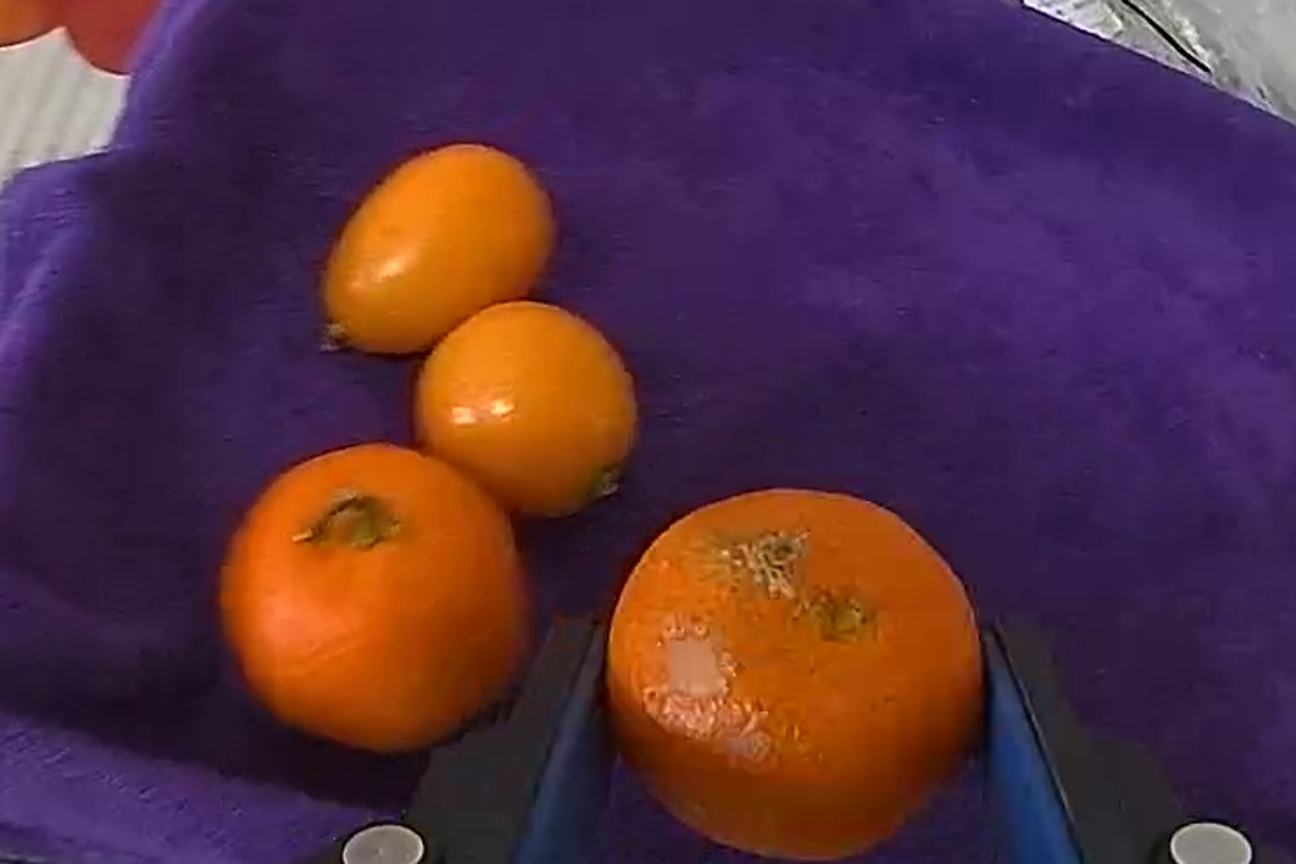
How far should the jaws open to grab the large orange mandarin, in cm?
3.7
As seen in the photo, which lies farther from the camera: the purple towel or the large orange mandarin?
purple towel
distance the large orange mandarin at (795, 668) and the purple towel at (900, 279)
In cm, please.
14.2
